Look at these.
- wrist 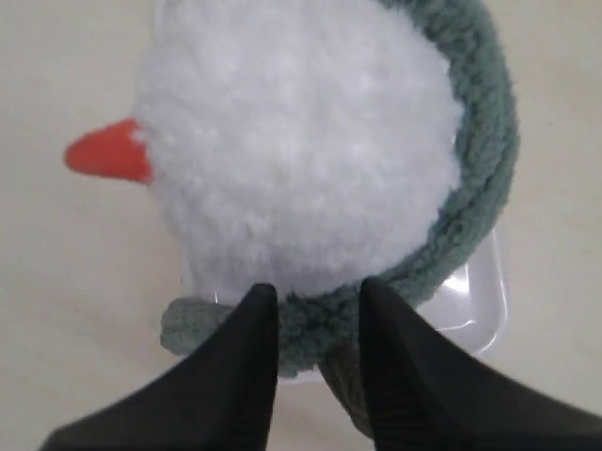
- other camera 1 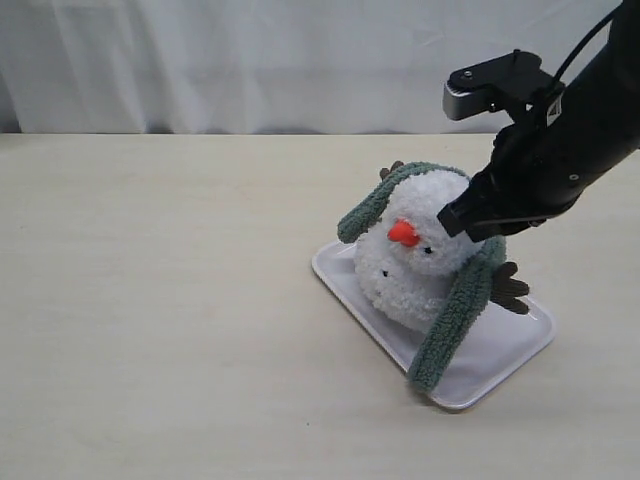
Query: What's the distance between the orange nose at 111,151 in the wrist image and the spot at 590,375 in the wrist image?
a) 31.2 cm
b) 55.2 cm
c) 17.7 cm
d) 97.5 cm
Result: a) 31.2 cm
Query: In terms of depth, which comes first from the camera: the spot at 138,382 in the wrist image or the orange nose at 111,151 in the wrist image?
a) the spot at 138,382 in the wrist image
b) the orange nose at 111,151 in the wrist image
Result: b) the orange nose at 111,151 in the wrist image
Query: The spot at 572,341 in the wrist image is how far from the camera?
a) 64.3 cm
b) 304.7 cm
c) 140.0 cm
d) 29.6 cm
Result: d) 29.6 cm
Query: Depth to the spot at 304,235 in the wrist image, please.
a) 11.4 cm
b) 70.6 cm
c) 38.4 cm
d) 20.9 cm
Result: a) 11.4 cm
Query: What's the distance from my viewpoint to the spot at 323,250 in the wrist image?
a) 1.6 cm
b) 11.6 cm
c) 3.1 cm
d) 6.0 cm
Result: b) 11.6 cm
